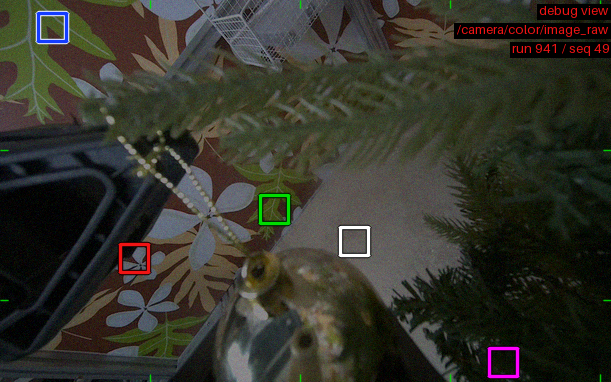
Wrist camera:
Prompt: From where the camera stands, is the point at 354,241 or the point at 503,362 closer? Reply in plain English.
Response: Looking at the point at 354,241 and the point at 503,362, the camera sits closer to the point at 503,362.

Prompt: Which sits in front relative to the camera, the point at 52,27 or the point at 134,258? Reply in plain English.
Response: Depth-wise, of the point at 52,27 and the point at 134,258, the nearer is the point at 52,27.

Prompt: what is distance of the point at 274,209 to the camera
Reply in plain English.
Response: The camera is separated from the point at 274,209 by 63.2 centimeters.

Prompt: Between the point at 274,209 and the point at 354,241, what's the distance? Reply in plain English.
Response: Taking depth into account, the point at 274,209 and the point at 354,241 are 26.8 centimeters apart.

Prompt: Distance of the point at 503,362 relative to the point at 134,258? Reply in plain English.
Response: distance from the point at 134,258 to the point at 503,362 is roughly 63.1 centimeters

